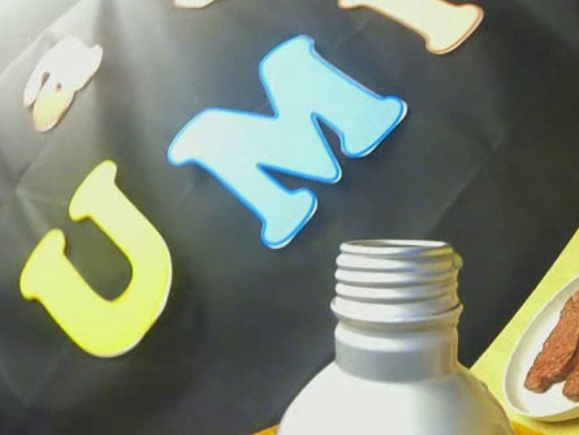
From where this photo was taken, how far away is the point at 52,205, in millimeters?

That's 759 millimeters.

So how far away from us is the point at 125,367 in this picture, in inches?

About 25.6 inches from the camera.

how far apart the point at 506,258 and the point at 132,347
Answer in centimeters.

Best guess: 63.6 centimeters.

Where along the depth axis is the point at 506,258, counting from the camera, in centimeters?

Close to 59.7 centimeters.

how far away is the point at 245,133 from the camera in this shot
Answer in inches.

28.3 inches.

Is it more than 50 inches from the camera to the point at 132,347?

nope

